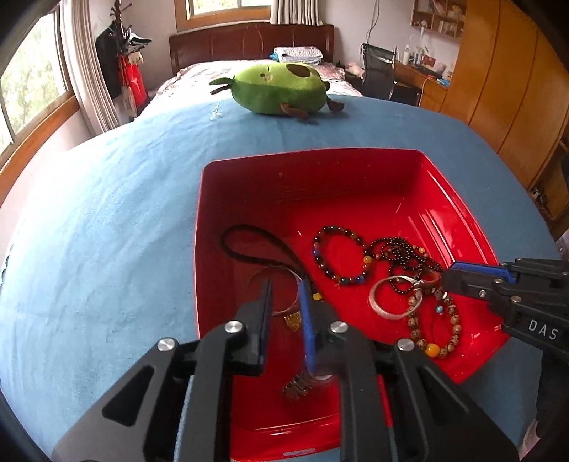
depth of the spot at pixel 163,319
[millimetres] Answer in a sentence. From where the picture was taken, the spot at pixel 163,319 is about 166 mm away.
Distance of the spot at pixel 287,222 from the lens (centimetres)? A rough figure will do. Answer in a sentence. From where the picture was taken, the spot at pixel 287,222 is about 23 cm away.
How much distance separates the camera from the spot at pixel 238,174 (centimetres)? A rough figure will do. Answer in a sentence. In camera coordinates, the spot at pixel 238,174 has a depth of 20 cm.
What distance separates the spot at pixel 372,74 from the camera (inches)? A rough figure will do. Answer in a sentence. Seen from the camera, the spot at pixel 372,74 lies at a depth of 66 in.
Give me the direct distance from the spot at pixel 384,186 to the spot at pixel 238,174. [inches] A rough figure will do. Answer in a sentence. The estimated distance from the spot at pixel 238,174 to the spot at pixel 384,186 is 7 in.
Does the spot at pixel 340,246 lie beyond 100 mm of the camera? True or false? true
